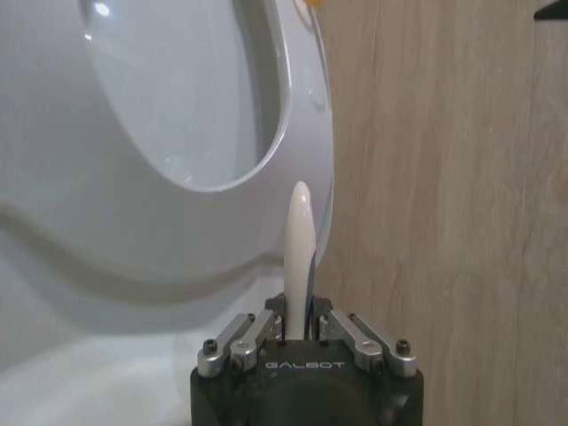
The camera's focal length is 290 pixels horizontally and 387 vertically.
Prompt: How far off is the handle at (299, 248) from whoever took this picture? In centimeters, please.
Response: ~19.9 centimeters

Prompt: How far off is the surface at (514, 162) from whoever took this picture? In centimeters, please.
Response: ~50.6 centimeters

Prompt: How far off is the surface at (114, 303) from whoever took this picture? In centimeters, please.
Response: ~24.6 centimeters

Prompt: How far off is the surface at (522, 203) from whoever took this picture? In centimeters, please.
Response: ~49.1 centimeters

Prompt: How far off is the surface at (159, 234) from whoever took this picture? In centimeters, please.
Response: ~23.6 centimeters

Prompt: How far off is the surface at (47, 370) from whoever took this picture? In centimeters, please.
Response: ~20.3 centimeters

